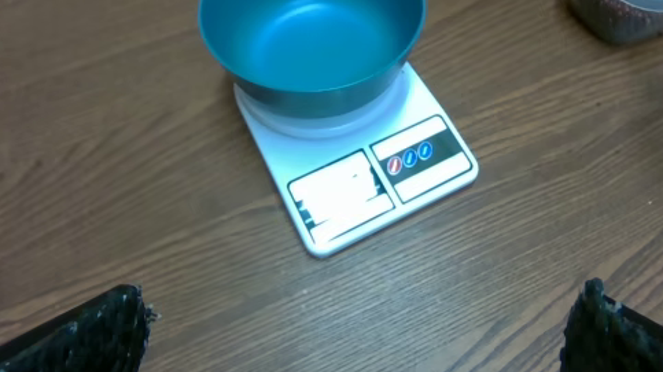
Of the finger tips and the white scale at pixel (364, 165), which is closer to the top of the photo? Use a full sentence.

The white scale at pixel (364, 165) is nearer the top of the photo than the finger tips.

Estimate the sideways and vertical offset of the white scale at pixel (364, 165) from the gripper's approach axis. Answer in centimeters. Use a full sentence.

To center the white scale at pixel (364, 165) on the tool axis, the gripper moves 0.1 centimeters right and 9.2 centimeters down.

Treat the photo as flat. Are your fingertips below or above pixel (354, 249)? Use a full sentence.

In the photo, the fingertips are below pixel (354, 249).

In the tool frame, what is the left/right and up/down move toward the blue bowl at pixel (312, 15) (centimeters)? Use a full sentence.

For the TCP to aim directly at the blue bowl at pixel (312, 15), the required in-plane correction is 4.7 centimeters left and 0.8 centimeters up.

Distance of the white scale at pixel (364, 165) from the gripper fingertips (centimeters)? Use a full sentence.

The gap from the gripper tips to the white scale at pixel (364, 165) is around 26.2 centimeters.

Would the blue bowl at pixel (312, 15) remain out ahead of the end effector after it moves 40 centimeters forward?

no

